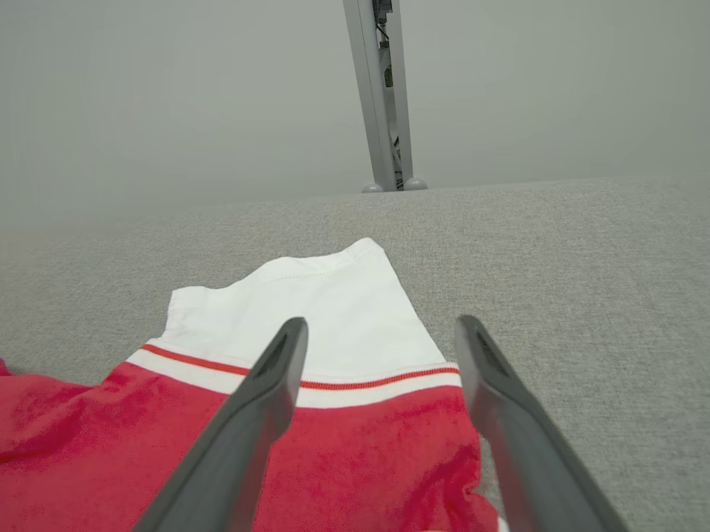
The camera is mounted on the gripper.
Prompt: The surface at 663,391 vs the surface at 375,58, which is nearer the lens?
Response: The surface at 663,391

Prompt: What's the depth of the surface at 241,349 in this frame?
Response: About 192 millimetres

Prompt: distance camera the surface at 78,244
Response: About 361 millimetres

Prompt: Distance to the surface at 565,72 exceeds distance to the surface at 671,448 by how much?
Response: About 360 millimetres

